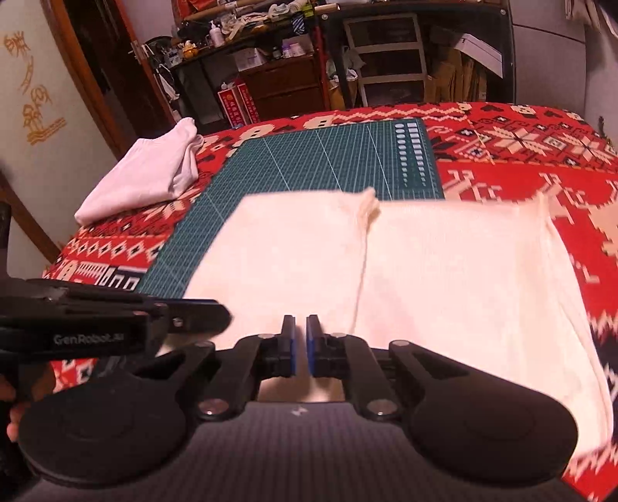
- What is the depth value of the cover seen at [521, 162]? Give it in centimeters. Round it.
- 25 centimeters
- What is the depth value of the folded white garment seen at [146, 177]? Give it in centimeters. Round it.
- 42 centimeters
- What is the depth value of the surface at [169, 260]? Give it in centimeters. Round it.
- 29 centimeters
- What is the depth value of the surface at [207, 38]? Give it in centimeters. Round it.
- 145 centimeters
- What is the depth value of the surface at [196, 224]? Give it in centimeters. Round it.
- 32 centimeters
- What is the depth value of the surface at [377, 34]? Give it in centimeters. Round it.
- 131 centimeters
